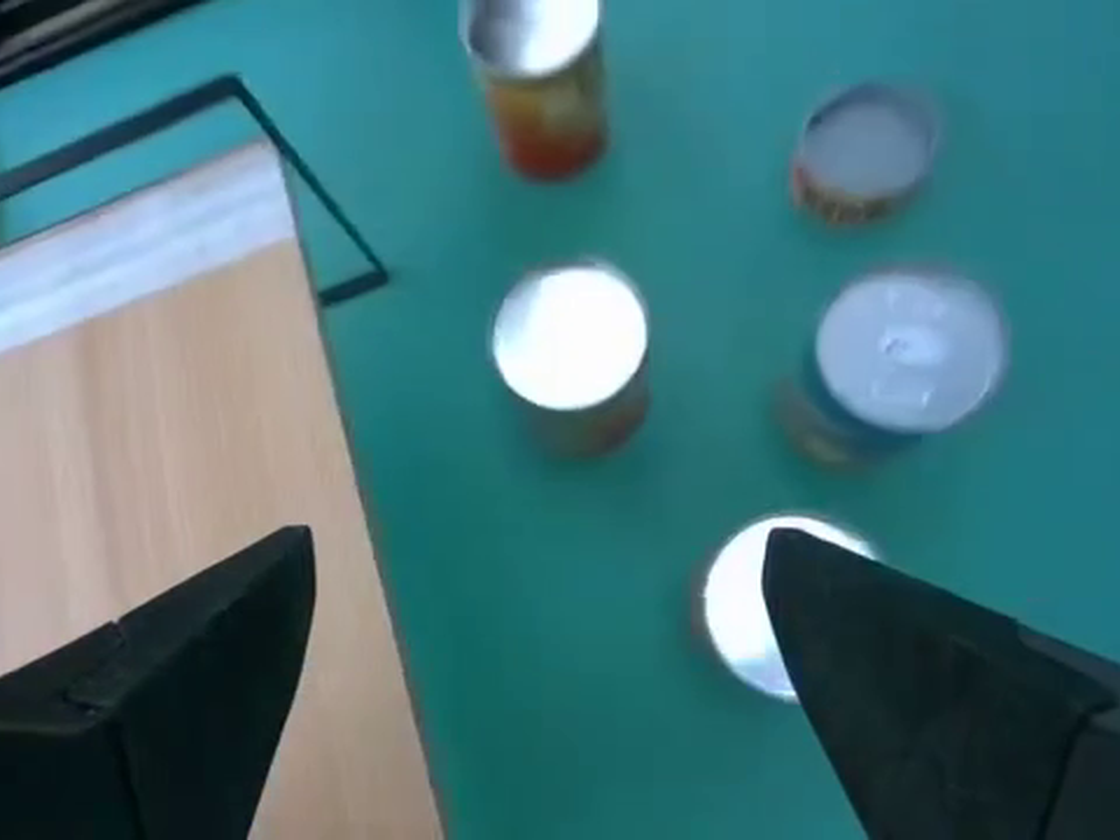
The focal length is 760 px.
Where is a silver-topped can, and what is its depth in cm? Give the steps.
Location: (911, 351)
Endpoints: (854, 283), (921, 439)
Size in pixels = √((921 − 854)² + (439 − 283)²) = 170 px
Actual size ≈ 6.6 cm
Distance from the camera = focal length × actual size ÷ size in pixels = 760 × 6.6 ÷ 170 = 29.5 cm
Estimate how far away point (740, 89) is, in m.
0.423
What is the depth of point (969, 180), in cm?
38.5
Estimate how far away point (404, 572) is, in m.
0.406
